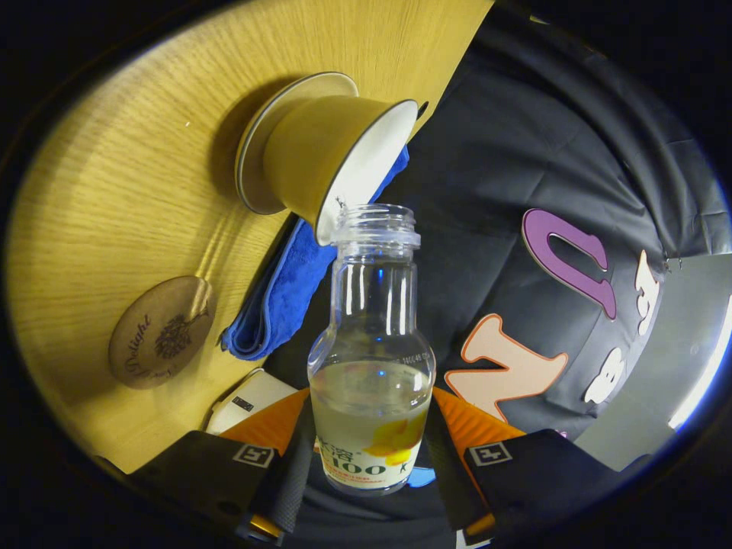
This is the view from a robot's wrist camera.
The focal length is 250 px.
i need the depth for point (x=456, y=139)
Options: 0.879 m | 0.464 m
0.464 m
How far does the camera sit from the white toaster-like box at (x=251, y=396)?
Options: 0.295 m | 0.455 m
0.295 m
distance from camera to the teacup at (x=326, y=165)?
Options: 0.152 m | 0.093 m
0.093 m
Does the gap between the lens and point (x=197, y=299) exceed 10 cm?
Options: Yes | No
Yes
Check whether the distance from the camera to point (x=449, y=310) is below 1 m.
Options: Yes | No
Yes
